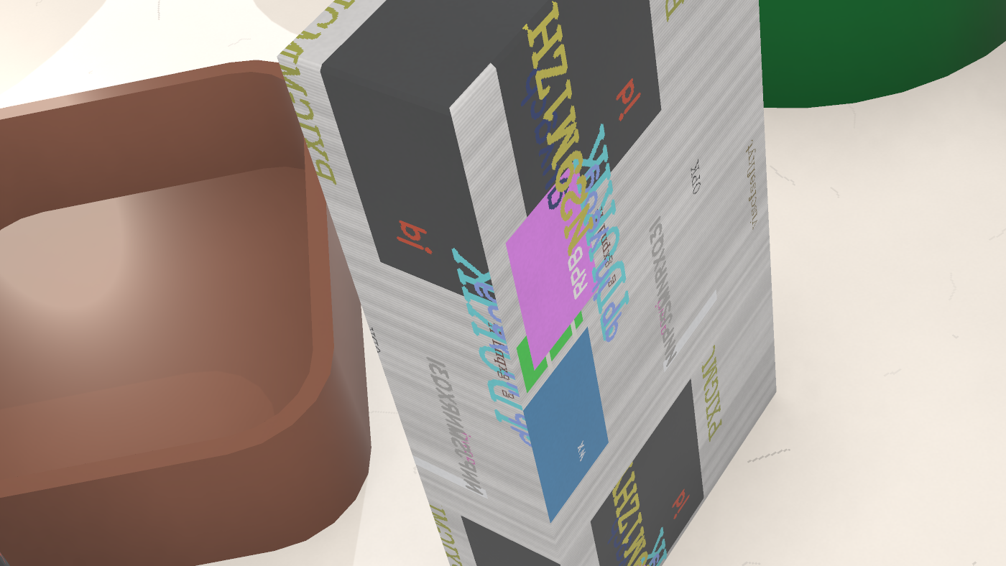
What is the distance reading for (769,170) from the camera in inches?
17.55

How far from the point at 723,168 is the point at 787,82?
14.8cm

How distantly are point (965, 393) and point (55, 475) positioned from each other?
0.22 metres

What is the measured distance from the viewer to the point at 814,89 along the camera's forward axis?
455 millimetres

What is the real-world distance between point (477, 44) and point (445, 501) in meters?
0.12

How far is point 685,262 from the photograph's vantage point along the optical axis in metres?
0.32

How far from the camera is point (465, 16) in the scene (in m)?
0.24

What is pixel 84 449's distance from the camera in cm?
41.3

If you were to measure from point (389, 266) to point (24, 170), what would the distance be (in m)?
0.23

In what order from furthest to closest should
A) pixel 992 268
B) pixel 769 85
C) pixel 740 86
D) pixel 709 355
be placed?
pixel 769 85, pixel 992 268, pixel 709 355, pixel 740 86

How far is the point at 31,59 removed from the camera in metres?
0.54

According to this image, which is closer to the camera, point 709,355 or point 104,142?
point 709,355

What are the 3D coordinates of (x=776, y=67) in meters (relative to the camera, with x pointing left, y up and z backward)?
(-0.079, 0.062, -0.450)

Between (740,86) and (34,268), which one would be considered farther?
(34,268)

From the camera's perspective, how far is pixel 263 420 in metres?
0.41

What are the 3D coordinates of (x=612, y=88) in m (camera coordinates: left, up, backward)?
(-0.018, 0.033, -0.264)

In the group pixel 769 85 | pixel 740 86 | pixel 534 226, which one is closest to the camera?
pixel 534 226

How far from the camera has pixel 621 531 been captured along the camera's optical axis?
1.100ft

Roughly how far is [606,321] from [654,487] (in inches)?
2.54

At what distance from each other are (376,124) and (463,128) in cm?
1.6

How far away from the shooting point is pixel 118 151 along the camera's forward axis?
1.523ft

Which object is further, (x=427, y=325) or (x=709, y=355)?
(x=709, y=355)

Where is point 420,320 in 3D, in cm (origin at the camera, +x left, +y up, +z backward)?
(1.4, -0.7, -27.4)
